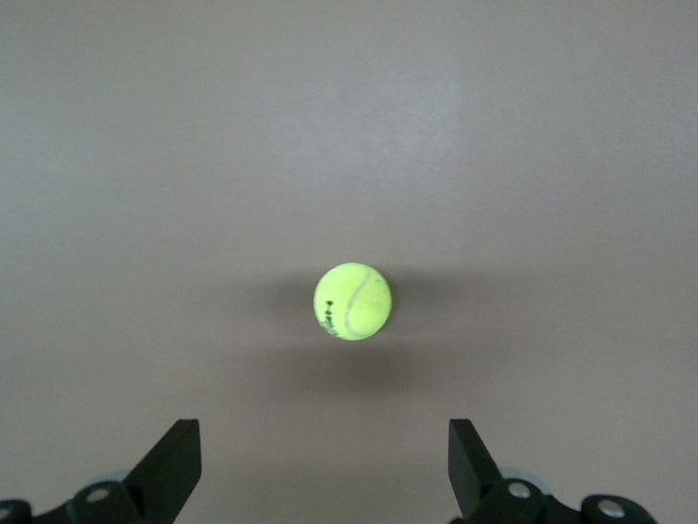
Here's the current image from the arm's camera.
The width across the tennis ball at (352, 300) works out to 6.4 cm.
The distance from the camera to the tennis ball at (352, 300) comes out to 34.0 cm.
